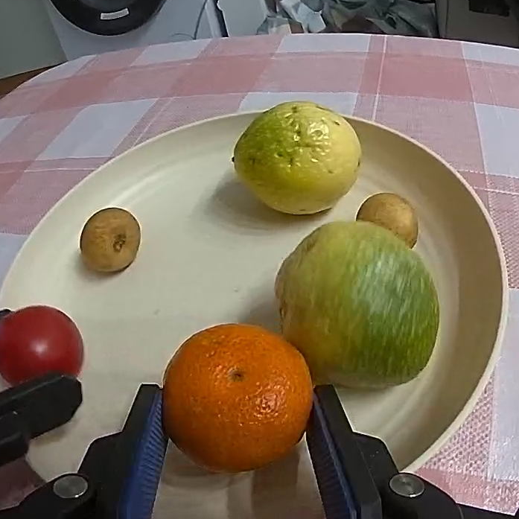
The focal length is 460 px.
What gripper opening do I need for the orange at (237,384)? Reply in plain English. 1.5 in, roughly.
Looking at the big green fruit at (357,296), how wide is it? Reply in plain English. My estimate is 1.8 in.
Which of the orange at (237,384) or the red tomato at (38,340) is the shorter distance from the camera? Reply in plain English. Going with the orange.
